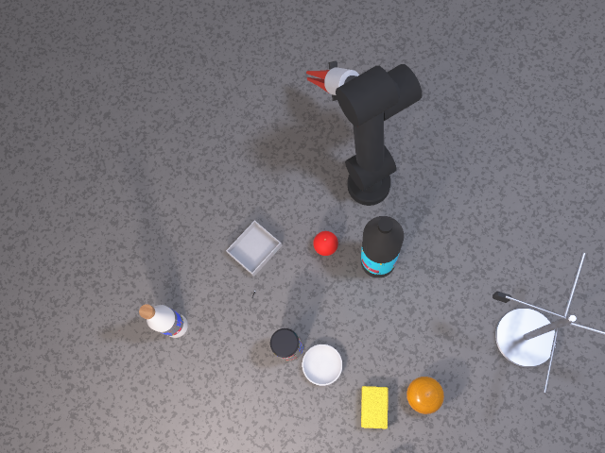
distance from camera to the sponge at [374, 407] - 4.4 feet.
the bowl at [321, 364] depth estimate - 4.7 feet.
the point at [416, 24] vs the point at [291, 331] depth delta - 1.2 feet.
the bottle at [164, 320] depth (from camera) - 4.3 feet.
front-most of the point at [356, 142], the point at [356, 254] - The point at [356, 142].
